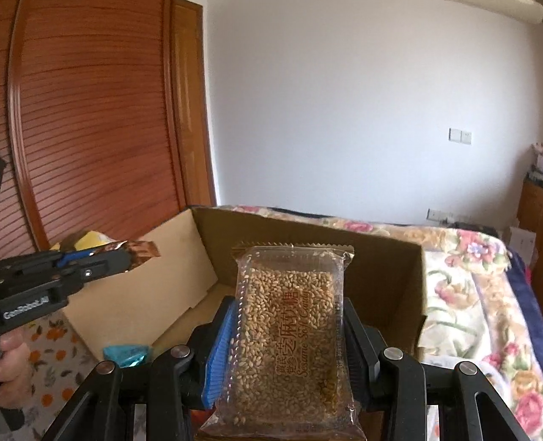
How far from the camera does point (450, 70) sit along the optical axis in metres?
1.201

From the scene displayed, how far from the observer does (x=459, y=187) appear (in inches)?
57.99

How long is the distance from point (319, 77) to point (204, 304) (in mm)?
1729

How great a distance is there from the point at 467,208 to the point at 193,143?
6.981 ft

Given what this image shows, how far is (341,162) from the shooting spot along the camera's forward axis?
1787 mm

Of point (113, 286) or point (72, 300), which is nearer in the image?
point (72, 300)

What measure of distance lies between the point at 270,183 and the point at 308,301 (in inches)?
79.46

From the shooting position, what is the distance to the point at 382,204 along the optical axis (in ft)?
5.841

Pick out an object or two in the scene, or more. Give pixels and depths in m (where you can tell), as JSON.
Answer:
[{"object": "clear sesame candy packet", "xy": [289, 336]}, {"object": "floral bedspread", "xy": [470, 277], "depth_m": 0.705}, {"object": "wooden wardrobe", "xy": [81, 103], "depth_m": 0.629}]

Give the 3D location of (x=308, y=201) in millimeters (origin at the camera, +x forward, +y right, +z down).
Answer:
(2015, 290, -153)

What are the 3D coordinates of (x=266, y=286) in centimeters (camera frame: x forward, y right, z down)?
(10.7, -0.2, 2.7)

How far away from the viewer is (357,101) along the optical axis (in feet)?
5.148

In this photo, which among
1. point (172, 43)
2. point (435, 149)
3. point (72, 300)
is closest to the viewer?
point (72, 300)

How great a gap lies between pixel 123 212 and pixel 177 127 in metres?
0.449

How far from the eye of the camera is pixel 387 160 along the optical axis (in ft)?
5.406

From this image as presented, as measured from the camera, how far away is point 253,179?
2142 mm

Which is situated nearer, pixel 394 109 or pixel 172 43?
pixel 172 43

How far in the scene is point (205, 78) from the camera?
6.287ft
